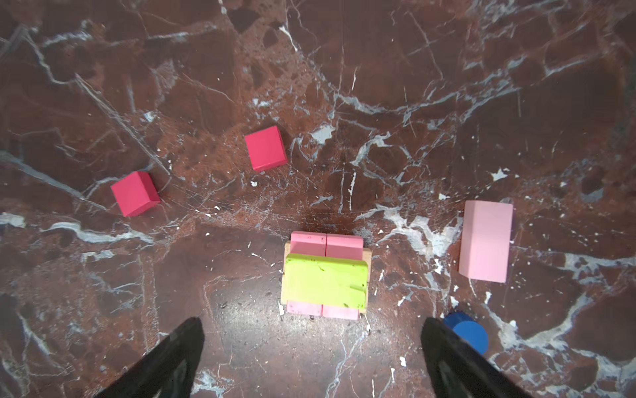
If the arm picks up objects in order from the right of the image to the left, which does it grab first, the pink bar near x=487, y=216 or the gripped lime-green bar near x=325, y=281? the pink bar
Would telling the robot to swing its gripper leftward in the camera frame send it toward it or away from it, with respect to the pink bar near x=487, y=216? away from it
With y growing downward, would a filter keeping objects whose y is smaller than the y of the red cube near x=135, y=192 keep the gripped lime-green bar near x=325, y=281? no
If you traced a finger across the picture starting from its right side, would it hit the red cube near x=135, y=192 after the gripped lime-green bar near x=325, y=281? yes
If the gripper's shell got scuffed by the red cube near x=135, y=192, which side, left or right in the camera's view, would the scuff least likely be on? right
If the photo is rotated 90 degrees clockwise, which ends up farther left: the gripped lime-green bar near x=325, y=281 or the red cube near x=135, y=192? the gripped lime-green bar
